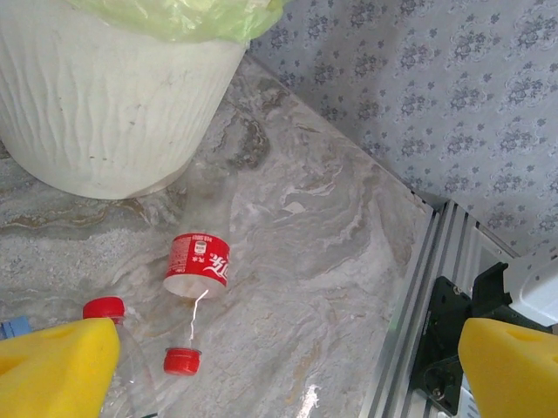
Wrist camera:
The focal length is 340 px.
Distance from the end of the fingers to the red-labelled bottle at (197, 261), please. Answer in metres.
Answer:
About 0.249 meters from the red-labelled bottle at (197, 261).
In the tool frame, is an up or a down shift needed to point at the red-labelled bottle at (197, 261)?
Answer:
The gripper should go down.
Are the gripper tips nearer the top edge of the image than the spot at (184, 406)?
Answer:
Yes.
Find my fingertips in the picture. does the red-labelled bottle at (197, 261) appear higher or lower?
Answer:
In the picture, the red-labelled bottle at (197, 261) appears higher than the fingertips.
